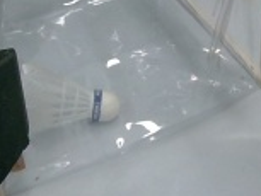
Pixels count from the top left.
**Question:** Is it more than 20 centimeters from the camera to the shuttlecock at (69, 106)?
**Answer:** Yes.

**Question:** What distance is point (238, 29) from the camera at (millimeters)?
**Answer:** 350

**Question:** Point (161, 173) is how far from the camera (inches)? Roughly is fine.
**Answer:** 11

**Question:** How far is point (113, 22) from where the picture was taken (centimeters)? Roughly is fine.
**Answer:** 41

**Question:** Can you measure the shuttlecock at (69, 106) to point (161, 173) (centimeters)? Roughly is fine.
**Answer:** 9

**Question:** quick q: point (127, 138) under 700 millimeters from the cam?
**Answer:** Yes.

